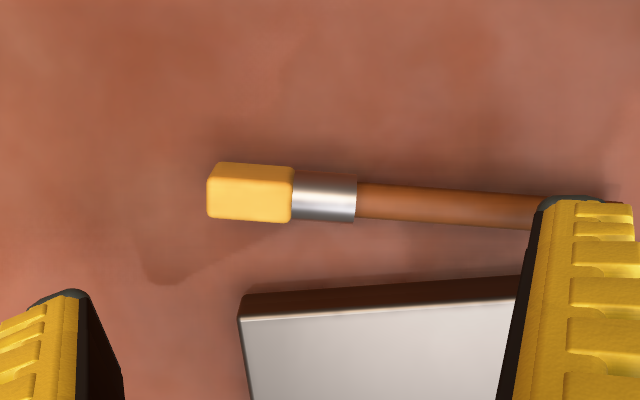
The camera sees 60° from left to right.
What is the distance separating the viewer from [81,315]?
12.7cm

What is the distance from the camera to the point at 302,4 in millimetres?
145

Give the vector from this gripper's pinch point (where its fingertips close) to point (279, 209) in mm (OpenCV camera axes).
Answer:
(-9, -21, 10)

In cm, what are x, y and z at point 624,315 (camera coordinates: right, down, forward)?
(4.7, 1.8, 8.5)

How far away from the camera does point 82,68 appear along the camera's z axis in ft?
0.499

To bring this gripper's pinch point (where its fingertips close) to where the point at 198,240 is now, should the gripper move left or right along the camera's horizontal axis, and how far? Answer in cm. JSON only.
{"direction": "left", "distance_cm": 3.6}

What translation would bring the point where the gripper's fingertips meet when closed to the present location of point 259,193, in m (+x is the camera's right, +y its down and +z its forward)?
(-0.015, -0.025, 0.008)

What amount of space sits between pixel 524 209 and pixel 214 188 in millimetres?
84

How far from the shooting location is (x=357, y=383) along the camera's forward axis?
0.173 meters

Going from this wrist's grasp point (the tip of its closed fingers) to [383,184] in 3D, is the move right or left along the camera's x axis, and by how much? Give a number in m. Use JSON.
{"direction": "right", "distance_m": 0.019}

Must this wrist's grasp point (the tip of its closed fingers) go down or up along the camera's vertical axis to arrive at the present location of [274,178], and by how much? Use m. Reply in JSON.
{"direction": "up", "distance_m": 0.029}

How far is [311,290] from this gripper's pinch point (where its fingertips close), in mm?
37

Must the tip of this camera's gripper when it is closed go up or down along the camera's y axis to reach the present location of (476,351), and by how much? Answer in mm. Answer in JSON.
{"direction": "down", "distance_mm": 22}

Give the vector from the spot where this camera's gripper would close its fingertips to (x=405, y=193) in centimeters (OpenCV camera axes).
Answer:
(2.5, -2.5, 1.3)

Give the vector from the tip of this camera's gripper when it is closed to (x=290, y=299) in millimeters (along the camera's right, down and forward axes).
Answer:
(-8, 7, 32)

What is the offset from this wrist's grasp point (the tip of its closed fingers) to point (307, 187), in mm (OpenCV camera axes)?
(-2, -27, 10)

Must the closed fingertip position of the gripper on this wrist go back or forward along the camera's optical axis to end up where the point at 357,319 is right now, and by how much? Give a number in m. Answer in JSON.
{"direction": "forward", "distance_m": 0.026}

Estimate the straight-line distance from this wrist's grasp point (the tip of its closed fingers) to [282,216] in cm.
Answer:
2.3
